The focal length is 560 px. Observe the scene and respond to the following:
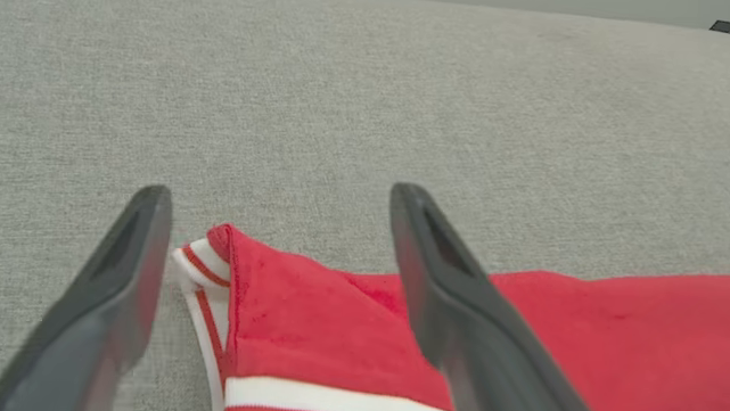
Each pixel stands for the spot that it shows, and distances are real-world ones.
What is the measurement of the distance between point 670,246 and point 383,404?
0.21 metres

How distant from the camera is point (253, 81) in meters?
0.32

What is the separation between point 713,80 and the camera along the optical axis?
20.10 inches

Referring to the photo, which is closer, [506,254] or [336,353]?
[336,353]

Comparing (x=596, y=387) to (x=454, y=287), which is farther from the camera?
(x=596, y=387)

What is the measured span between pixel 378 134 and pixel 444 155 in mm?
38

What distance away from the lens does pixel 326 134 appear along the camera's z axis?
0.30 metres

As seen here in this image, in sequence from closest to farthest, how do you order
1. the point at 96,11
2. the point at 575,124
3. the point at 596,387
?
1. the point at 596,387
2. the point at 96,11
3. the point at 575,124

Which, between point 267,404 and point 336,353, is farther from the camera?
point 336,353

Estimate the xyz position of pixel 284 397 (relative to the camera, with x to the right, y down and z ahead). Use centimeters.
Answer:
(-2.6, 6.2, 18.1)

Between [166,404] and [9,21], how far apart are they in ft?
0.81

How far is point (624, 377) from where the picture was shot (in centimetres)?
26.0

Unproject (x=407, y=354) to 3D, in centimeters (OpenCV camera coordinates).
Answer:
(1.5, 5.5, 21.6)

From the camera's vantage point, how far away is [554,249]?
300mm

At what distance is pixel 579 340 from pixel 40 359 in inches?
9.41

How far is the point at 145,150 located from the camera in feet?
0.84

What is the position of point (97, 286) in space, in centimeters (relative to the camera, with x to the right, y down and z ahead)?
(-3.9, 1.2, 7.6)

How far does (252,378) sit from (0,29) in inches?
10.05

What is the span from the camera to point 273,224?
0.25 m

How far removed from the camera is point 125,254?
0.09m

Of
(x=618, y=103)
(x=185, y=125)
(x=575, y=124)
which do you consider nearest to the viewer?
(x=185, y=125)

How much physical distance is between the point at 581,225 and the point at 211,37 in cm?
23.9

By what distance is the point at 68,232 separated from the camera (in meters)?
0.22
